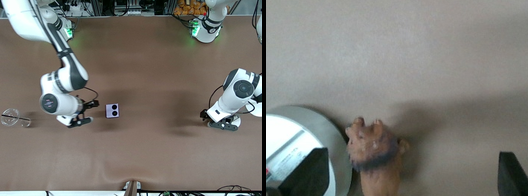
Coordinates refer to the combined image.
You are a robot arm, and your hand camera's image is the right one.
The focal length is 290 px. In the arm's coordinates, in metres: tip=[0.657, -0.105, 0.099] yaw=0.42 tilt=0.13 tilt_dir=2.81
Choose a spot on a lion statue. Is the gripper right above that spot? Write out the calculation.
Lion statue: at (378, 174)
Going straight down, the gripper lands at: (431, 127)
Error right in the picture ≈ -0.032 m
Error up in the picture ≈ -0.020 m
Picture right, in the arm's axes = (cos(yaw), sin(yaw)) = (cos(0.42), sin(0.42)) = (0.913, 0.408)
Picture up, in the arm's axes = (-sin(yaw), cos(yaw)) = (-0.408, 0.913)
Move = error right · picture right + error up · picture up = -0.032 · (0.913, 0.408) + (-0.020) · (-0.408, 0.913) = (-0.021, -0.031) m
New position = tip + move = (0.657, -0.105) + (-0.021, -0.031) = (0.636, -0.136) m
Length of the move = √((-0.021)² + (-0.031)²) = 0.037 m
Lined up (within 0.02 m)? 0.037 ≥ 0.02, so no
